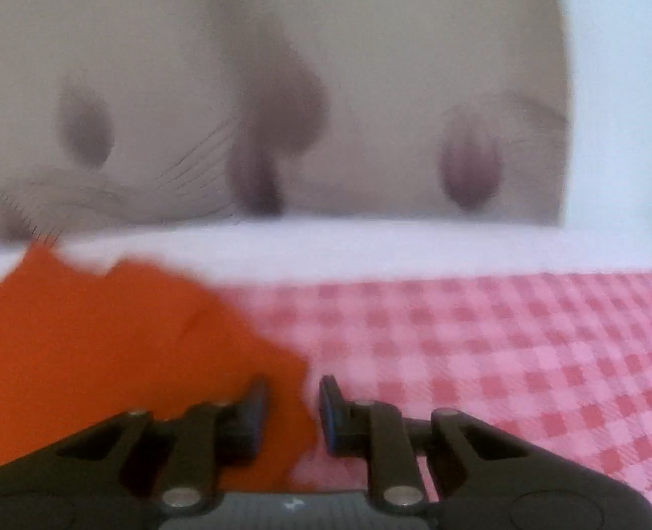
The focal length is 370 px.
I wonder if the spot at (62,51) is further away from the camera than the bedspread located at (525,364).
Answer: yes
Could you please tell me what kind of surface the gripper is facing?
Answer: It is facing a soft fabric surface with a pink and white checked pattern.
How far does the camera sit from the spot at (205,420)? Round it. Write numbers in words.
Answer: eight centimetres
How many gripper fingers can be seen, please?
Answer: Two gripper fingers.
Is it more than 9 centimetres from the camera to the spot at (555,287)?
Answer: yes
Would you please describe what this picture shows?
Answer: A dark two-fingered gripper is in front of a bright orange cloth on pink checked fabric, with a blurry beige patterned fabric and some white material behind.
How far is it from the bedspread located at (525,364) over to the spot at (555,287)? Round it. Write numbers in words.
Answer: eight centimetres
